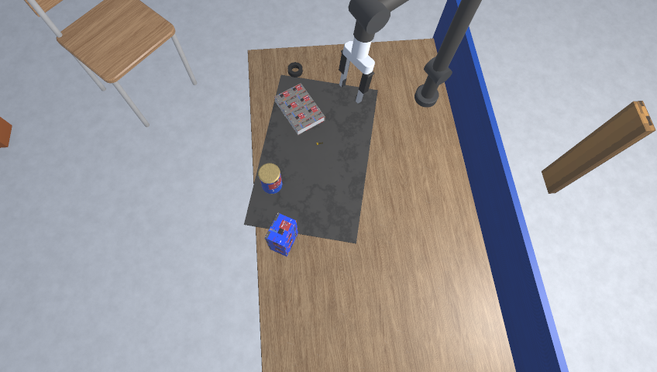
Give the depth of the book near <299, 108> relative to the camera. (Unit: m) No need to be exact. around 1.6 meters
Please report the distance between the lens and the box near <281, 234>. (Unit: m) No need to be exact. around 1.2 meters
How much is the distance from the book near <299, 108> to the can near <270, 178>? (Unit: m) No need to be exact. around 0.3 meters
